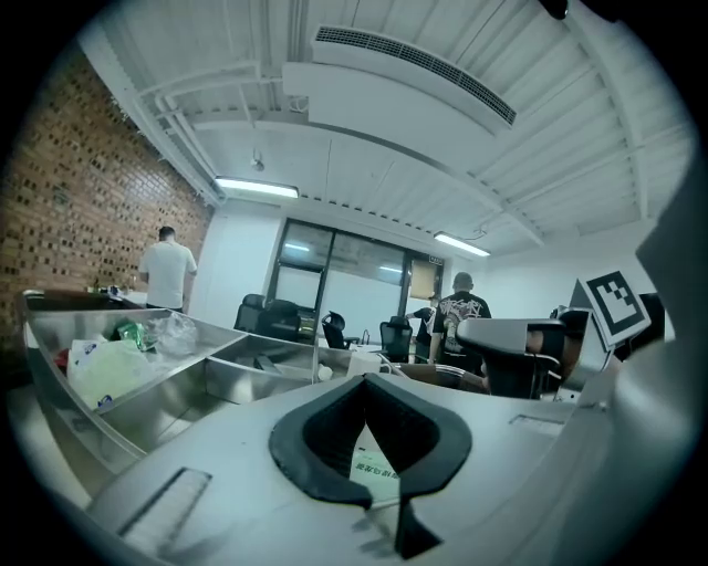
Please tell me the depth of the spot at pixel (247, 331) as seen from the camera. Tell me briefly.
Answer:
That's 165 centimeters.
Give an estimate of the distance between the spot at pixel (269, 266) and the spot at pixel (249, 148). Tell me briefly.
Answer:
Best guess: 178 centimeters.
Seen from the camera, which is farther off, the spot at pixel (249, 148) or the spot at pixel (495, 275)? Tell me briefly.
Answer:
The farther one is the spot at pixel (495, 275).
